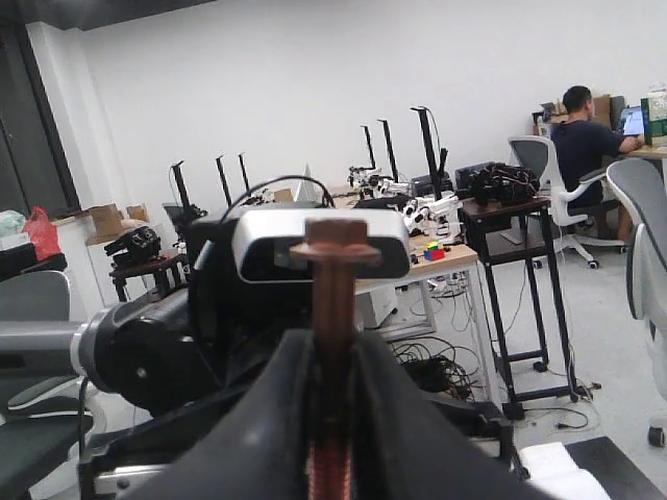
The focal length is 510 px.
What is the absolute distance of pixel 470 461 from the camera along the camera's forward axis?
6.9 centimetres

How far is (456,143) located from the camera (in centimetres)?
482.4

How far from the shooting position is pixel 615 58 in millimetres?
4548

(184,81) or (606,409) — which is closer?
(606,409)

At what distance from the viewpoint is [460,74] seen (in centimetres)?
472.0

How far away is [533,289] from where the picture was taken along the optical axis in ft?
8.096

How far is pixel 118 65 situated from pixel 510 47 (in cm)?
367.9

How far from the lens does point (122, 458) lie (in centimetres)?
20.3

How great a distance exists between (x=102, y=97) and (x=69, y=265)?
2.014 metres

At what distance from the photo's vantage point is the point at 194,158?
16.661 ft

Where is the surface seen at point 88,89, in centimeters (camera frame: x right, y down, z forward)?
(-236.8, -132.8, 496.6)

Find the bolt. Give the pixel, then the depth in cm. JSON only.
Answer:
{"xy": [336, 302], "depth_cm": 11.0}

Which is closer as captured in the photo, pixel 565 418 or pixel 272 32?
pixel 565 418

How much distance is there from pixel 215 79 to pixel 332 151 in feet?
4.323

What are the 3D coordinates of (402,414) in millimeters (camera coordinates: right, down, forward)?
(11, 30, 82)

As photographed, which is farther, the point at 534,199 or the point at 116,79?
the point at 116,79

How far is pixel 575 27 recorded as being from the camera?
14.910ft

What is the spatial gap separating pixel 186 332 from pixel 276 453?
0.244m
